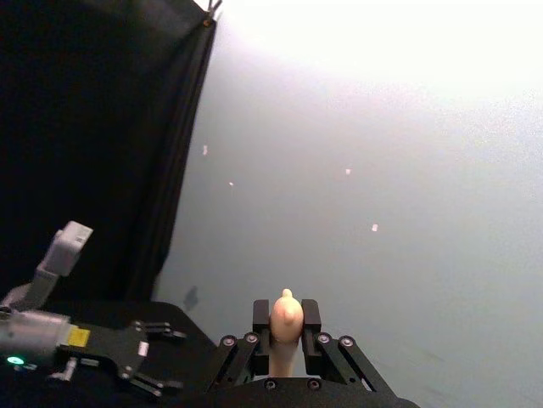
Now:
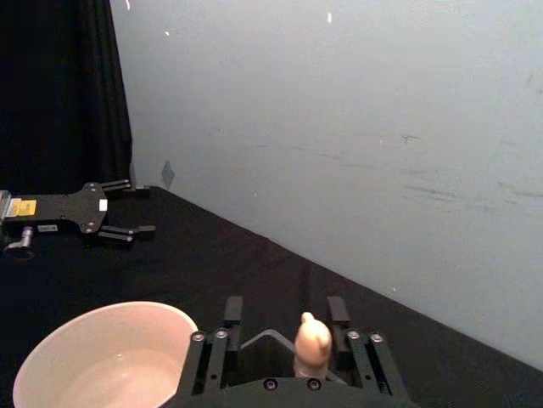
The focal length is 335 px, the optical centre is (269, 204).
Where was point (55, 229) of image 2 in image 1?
[96, 364]
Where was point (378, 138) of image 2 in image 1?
[403, 344]
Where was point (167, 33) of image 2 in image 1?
[231, 184]
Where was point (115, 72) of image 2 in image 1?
[174, 195]
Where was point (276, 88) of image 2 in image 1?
[315, 264]
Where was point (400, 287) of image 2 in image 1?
out of view
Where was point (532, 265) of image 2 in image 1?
out of view
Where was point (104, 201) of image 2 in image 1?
[145, 345]
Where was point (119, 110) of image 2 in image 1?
[165, 227]
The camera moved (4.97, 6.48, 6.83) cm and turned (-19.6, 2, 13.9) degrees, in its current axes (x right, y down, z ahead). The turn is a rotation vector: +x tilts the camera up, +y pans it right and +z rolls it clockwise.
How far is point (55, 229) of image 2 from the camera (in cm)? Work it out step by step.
In image 1: (96, 364)
Lens distortion: small
With the camera's turn undone = (96, 364) rotated by (19.6, -2, -13.9) degrees = (128, 275)
Disparity in x = 128 - 55 = 73 px
Pixels from centre = 128 - 269 = -141 px
Depth = (focal length × move right - pixels from centre × move ahead) / disparity = (335 × 4.97 - (-141) × 6.83) / 73 = (1664.95 - (-963.03)) / 73 = 2627.98 / 73 = 36.0 cm
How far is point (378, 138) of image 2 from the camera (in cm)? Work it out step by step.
In image 1: (403, 344)
Lens distortion: small
With the camera's turn undone = (403, 344) rotated by (19.6, -2, -13.9) degrees = (396, 191)
Disparity in y = 191 - 138 = 53 px
Pixels from centre = 191 - 204 = -13 px
Depth = (focal length × move down - pixels from centre × move ahead) / disparity = (335 × 6.48 - (-13) × 6.83) / 53 = (2170.8 - (-88.79)) / 53 = 2259.59 / 53 = 42.6 cm
